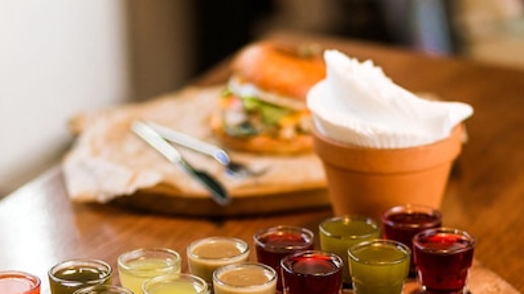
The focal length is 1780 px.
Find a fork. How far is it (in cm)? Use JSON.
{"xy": [207, 151], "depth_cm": 175.0}
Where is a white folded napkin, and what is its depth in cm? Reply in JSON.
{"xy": [376, 107], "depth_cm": 147.2}
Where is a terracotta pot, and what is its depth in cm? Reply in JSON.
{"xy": [387, 174], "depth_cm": 149.5}
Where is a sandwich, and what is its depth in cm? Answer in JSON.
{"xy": [269, 99], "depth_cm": 183.9}
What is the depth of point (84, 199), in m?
1.640
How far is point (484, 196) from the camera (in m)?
1.680
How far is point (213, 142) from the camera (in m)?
1.803
